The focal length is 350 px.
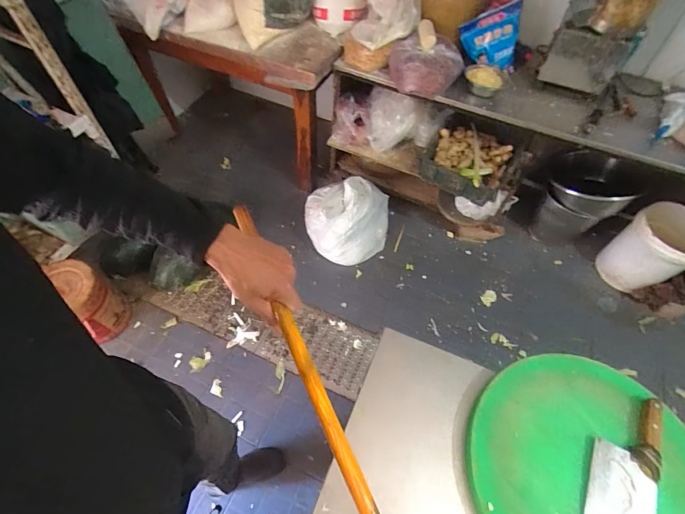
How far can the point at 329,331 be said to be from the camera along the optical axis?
5.294 feet

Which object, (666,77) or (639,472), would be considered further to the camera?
(666,77)

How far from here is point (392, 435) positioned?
689mm

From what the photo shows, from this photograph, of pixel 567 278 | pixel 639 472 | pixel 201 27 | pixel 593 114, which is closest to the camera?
pixel 639 472

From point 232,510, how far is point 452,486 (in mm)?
954

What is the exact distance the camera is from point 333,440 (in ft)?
1.416

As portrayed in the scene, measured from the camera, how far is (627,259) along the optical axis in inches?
62.89

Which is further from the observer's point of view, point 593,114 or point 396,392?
point 593,114

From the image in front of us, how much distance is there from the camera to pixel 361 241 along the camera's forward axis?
174.0 cm

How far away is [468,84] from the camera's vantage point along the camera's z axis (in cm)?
136.9

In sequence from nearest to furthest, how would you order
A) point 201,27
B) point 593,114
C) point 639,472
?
point 639,472 → point 593,114 → point 201,27

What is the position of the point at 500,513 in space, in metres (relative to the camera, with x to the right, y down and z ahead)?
(0.259, 0.420, 0.580)

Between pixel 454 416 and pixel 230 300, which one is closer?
pixel 454 416

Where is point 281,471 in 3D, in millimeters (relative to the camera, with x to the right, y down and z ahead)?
(-224, 786, 1298)

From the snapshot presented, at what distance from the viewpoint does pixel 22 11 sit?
1.037m

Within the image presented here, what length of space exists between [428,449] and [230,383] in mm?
1026

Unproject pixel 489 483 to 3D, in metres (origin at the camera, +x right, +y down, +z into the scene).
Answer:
(0.251, 0.386, 0.603)

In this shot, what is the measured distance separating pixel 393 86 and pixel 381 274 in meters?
0.852

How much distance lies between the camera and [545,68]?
4.484 feet

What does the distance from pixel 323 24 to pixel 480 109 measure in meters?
0.713

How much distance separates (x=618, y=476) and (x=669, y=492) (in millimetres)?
78

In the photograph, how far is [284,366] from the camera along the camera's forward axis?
4.967ft

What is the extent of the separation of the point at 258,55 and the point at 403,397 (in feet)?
4.501
